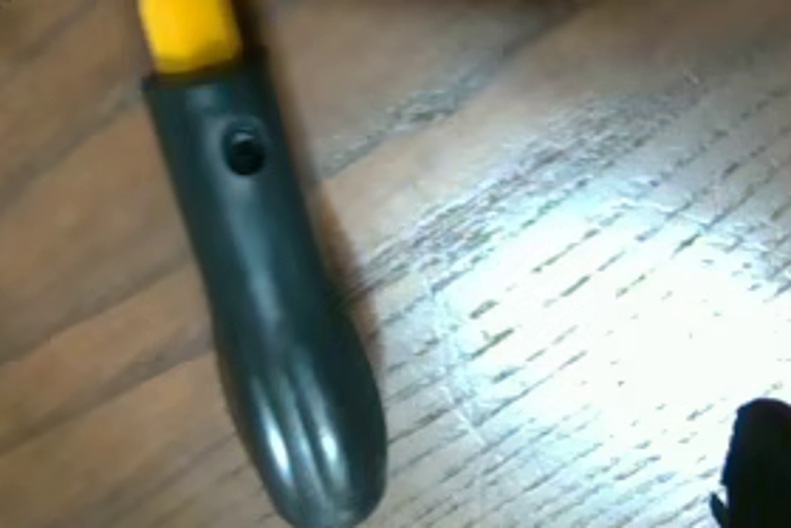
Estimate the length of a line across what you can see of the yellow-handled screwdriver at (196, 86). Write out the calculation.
Physical size ≈ 1.7 cm
Endpoints: (149, 103), (264, 63)
Apparent size = √((264 - 149)² + (103 - 63)²) = 122 px
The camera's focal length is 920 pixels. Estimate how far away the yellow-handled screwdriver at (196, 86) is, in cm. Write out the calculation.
Distance from the camera = focal length · physical size / apparent size = 920 · 1.7 / 122 = 12.8 cm
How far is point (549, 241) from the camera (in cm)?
13.9
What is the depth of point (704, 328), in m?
0.142
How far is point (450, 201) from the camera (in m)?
0.139
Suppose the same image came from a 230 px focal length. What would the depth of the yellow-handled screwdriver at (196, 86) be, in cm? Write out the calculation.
Distance from the camera = focal length · physical size / apparent size = 230 · 1.7 / 122 = 3.2 cm
